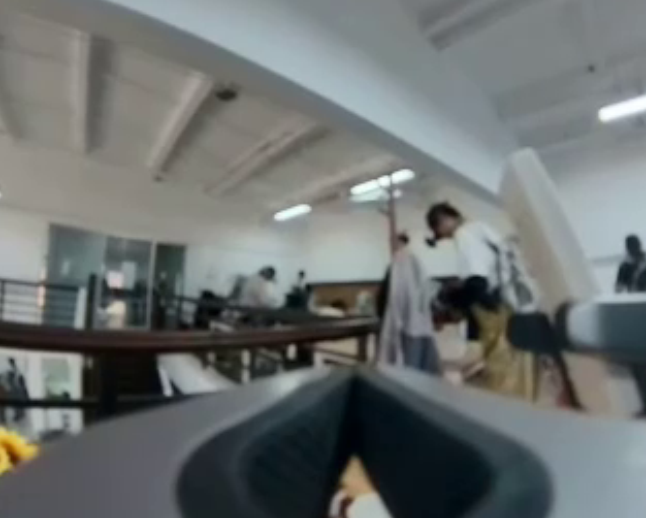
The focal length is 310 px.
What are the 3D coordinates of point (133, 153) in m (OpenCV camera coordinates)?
(-3.743, -1.937, 5.388)

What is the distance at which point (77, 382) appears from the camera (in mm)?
3245

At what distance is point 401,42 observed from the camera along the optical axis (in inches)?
80.77

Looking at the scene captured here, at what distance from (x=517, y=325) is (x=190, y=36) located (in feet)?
4.805

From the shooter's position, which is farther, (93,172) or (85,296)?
(93,172)

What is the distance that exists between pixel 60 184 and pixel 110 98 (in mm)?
2258

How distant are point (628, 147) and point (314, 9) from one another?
4799 millimetres

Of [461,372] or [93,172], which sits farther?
[93,172]

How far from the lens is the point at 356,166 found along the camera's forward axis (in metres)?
5.080

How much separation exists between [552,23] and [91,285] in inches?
297.78

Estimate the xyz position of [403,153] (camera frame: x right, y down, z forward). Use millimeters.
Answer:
(580, -756, 2105)

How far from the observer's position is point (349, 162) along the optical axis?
16.909 ft

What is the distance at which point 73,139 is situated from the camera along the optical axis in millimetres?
4510

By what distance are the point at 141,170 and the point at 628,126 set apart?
27.743ft

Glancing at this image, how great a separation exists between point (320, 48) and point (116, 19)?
1.062 metres

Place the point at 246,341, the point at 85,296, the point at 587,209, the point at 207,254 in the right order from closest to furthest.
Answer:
the point at 246,341, the point at 587,209, the point at 85,296, the point at 207,254

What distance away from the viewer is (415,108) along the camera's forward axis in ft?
6.803

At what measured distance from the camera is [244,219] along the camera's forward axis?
6.398 meters

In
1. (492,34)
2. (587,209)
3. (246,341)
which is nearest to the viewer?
(246,341)

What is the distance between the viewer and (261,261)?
6.338 meters

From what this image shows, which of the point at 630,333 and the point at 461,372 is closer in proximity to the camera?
the point at 630,333

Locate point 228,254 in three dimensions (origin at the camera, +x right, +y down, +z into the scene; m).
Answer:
(-1.964, -0.061, 6.379)

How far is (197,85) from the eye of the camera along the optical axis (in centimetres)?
332.0
